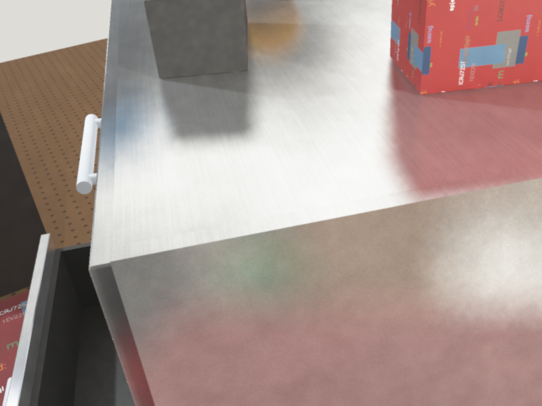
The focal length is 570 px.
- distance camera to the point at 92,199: 270.8 cm
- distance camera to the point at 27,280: 219.7 cm
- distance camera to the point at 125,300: 22.0 cm
